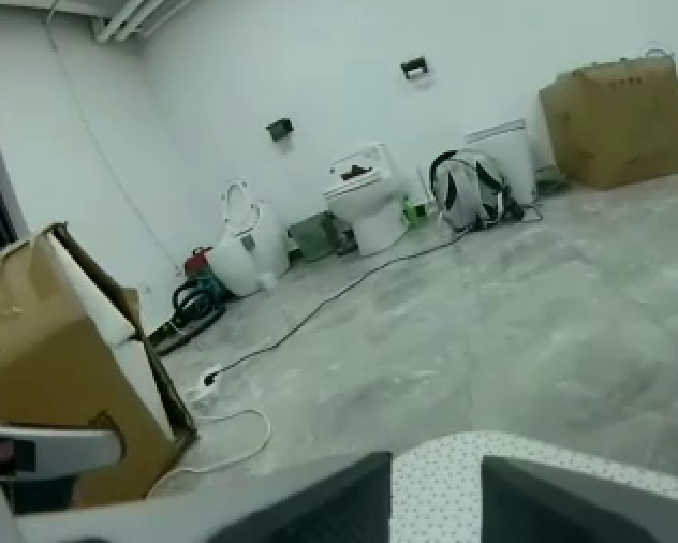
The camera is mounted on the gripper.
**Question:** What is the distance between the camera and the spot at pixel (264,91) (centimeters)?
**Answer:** 255.4 cm from the camera.

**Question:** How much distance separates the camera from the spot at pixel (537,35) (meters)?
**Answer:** Around 1.748 m.

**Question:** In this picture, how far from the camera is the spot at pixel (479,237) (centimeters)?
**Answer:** About 141.5 cm.

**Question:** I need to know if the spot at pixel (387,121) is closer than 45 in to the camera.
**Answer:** No

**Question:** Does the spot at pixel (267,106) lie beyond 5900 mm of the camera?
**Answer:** No

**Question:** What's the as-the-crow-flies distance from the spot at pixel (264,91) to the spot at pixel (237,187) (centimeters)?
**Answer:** They're about 80.3 cm apart.

